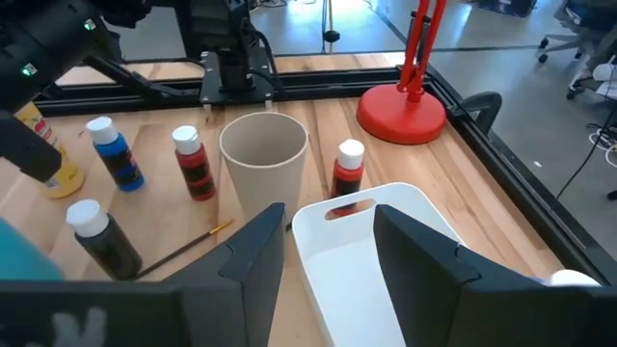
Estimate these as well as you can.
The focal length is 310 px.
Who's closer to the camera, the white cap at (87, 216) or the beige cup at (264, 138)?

The white cap is closer to the camera.

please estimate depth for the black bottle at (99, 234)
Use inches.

Roughly 10.9 in.

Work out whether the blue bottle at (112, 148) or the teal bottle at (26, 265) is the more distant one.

My answer is the blue bottle.

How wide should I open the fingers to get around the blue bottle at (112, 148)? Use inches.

About 1.3 in.

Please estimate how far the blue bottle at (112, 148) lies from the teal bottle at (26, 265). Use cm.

I'd say 14.6 cm.

